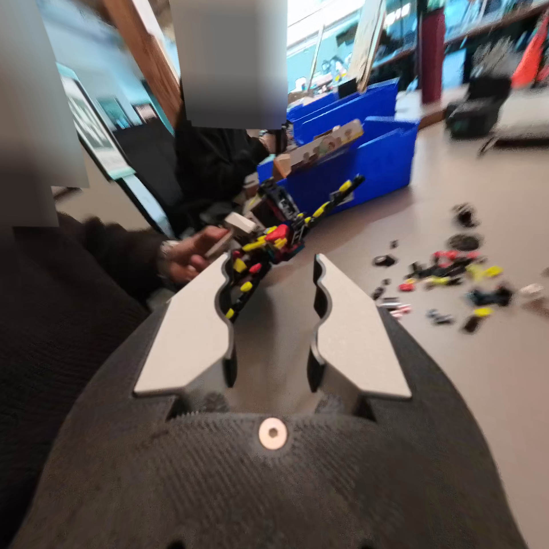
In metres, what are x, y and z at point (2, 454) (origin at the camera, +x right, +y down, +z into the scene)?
(-0.189, 0.125, 0.160)

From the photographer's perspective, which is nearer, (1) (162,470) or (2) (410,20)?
(1) (162,470)

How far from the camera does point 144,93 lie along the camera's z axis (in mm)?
4787

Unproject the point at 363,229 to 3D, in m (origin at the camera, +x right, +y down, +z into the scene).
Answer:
(0.145, -0.074, 0.377)

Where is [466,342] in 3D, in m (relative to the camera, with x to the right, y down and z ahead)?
(0.162, 0.057, 0.194)

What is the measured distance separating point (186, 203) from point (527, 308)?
1.105 m

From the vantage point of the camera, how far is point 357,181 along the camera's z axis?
6.99 inches

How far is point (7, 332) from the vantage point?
0.186 metres

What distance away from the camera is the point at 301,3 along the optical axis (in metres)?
4.350

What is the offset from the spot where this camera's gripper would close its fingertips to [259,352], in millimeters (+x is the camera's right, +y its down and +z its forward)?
(-17, 103, 109)

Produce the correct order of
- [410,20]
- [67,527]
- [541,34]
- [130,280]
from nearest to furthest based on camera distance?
[67,527], [130,280], [541,34], [410,20]

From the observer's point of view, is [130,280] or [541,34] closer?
[130,280]

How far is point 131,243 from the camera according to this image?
14.42 inches

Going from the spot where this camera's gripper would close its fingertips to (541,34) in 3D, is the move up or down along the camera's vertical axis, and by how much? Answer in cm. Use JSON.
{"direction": "up", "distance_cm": 244.5}

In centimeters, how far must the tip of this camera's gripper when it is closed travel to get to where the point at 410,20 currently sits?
574.3

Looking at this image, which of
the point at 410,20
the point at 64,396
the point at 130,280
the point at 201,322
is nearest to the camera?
the point at 201,322

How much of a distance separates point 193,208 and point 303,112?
2.672 ft

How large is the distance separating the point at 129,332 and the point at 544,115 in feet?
2.635

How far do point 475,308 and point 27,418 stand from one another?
1.264 feet

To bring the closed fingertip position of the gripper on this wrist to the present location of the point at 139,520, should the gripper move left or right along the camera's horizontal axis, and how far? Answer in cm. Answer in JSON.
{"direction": "left", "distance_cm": 2.3}

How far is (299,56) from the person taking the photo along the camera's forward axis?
14.326 ft

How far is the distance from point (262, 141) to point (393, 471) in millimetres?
977

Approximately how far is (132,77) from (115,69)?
1.759ft

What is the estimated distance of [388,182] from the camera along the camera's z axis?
0.427m

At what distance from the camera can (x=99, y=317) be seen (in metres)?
0.255

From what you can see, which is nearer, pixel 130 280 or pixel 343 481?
pixel 343 481

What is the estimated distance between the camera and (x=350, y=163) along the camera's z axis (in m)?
0.394
